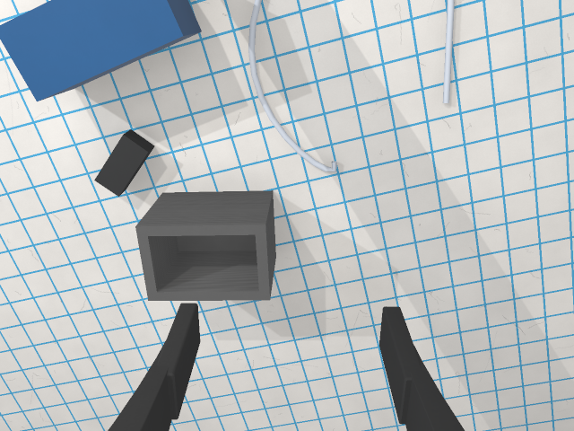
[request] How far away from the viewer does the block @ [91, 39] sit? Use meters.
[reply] 0.319 meters
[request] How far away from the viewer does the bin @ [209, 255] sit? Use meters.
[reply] 0.431 meters
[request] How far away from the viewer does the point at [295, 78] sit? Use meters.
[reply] 0.379 meters
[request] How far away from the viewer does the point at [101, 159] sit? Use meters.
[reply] 0.413 meters
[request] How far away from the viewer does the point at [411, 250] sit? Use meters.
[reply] 0.432 meters
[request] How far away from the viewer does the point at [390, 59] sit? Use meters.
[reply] 0.371 meters
